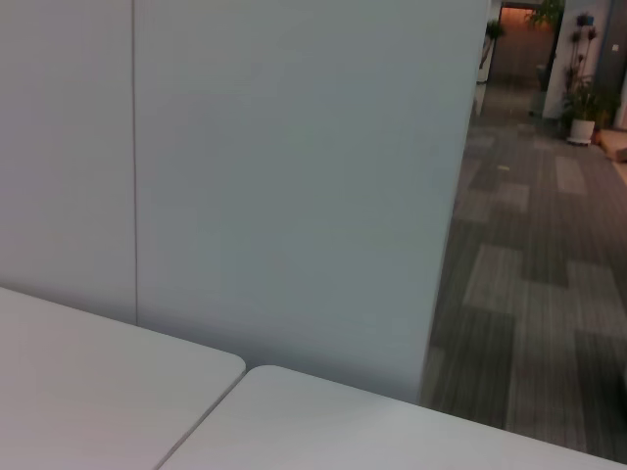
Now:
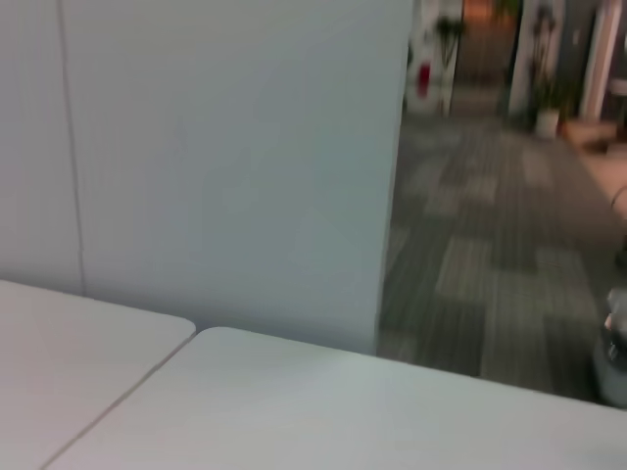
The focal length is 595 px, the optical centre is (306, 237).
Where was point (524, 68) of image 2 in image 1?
[561, 74]
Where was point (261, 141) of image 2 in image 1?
[317, 190]
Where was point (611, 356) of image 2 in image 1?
out of view
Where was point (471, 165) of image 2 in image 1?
[503, 170]
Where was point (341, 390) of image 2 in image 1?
[390, 439]
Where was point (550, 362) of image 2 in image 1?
[580, 382]
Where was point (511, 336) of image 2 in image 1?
[541, 352]
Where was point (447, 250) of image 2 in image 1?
[477, 259]
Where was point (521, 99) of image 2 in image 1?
[556, 105]
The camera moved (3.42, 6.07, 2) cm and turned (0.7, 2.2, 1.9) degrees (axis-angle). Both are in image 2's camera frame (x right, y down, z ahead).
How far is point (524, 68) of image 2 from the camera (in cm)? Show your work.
Match in image 1: (561, 74)
Lens distortion: small
Corrected for the turn = (561, 74) rotated by (-0.7, -2.2, -1.9) degrees = (528, 76)
Shift in y = 76 - 68 = 8 px, too small to triangulate
Estimated depth ≈ 627.6 cm
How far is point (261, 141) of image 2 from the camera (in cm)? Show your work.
Match in image 1: (317, 190)
Lens distortion: small
Corrected for the turn = (317, 190) rotated by (-0.7, -2.2, -1.9) degrees = (293, 197)
Shift in y = 197 - 141 = 56 px
Pixels from centre = 197 - 237 = -40 px
Depth = (focal length · move down - pixels from centre · move ahead) / shift = (595 · 6.07 - (-40) · 2) / 56 = (3611.65 - (-80)) / 56 = 3691.65 / 56 = 65.9 cm
